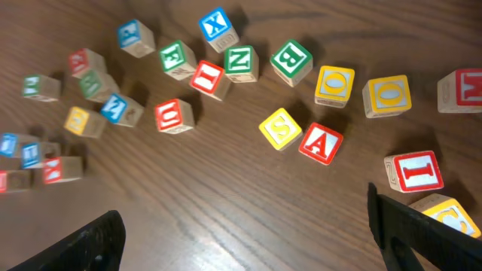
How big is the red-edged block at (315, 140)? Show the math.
Actual size: about 2.9 cm
Edges: (305, 135), (336, 151)
Size in pixels = sqrt((336 - 305)^2 + (151 - 135)^2) = 35 px
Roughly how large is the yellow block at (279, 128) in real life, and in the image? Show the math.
Actual size: about 3.0 cm
Edges: (269, 116), (290, 141)
Size in pixels = sqrt((290 - 269)^2 + (141 - 116)^2) = 33 px
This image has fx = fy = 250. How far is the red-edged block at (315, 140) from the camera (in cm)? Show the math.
Depth = focal length * actual size / size in pixels = 250 * 2.9 / 35 = 20.7 cm
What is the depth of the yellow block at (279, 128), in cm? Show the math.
Depth = focal length * actual size / size in pixels = 250 * 3.0 / 33 = 22.7 cm
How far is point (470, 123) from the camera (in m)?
0.211
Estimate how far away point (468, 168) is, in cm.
20.8
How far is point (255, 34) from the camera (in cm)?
27.9
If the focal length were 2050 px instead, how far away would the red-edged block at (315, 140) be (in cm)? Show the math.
Depth = focal length * actual size / size in pixels = 2050 * 2.9 / 35 = 169.9 cm
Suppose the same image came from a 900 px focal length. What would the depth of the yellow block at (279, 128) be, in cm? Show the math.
Depth = focal length * actual size / size in pixels = 900 * 3.0 / 33 = 81.8 cm
